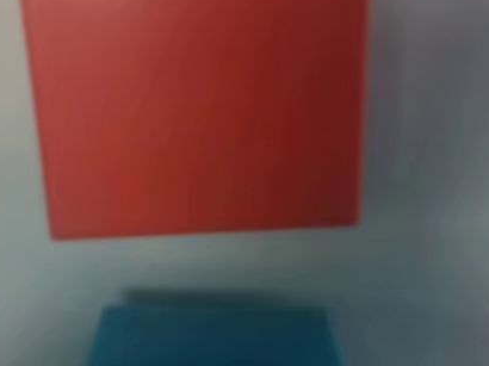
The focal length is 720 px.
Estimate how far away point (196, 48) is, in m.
0.10
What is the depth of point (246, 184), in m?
0.11
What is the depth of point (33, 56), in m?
0.10
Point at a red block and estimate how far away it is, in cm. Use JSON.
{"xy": [199, 70], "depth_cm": 10.4}
